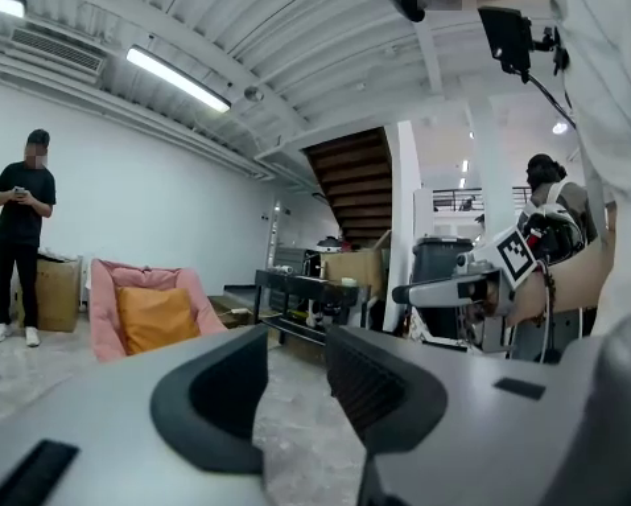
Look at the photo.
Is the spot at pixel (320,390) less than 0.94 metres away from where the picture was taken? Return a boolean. false
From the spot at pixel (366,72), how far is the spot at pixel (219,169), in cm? 274.0 centimetres
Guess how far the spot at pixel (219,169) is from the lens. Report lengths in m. 3.059 metres
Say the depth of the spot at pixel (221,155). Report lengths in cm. 268.6 centimetres
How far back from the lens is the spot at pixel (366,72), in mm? 1533 millimetres
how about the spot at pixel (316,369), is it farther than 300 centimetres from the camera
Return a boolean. false
